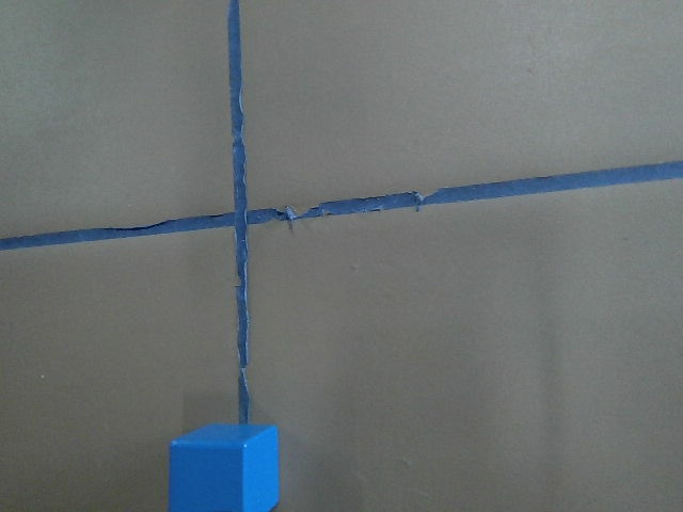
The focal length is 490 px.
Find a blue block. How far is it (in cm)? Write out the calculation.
Location: (224, 464)
Opposite edges: (170, 468), (278, 468)
Size in pixels = 278 - 170 = 108 px
Physical size ≈ 6.7 cm
Depth = focal length · physical size / size in pixels = 490 · 6.7 / 108 = 30.4 cm
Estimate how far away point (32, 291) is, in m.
0.389
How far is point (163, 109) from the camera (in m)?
0.379
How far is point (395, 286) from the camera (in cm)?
32.1
